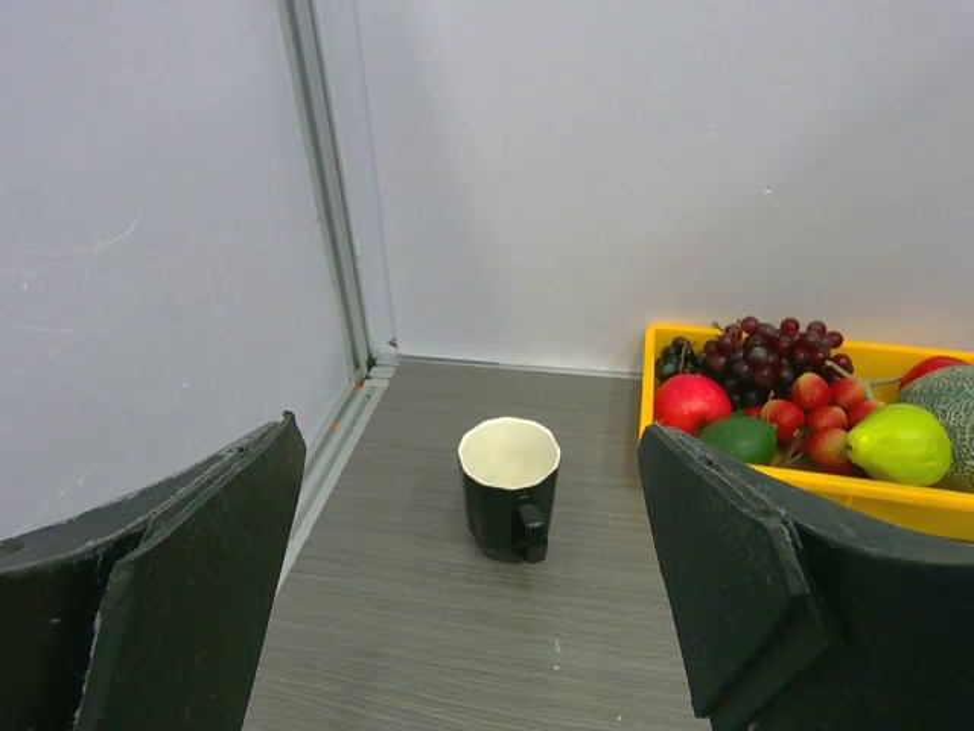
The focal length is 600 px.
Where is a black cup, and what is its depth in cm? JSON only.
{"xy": [509, 456], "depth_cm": 52.5}
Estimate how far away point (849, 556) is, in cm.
6.8
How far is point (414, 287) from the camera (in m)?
0.765
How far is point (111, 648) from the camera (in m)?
0.071
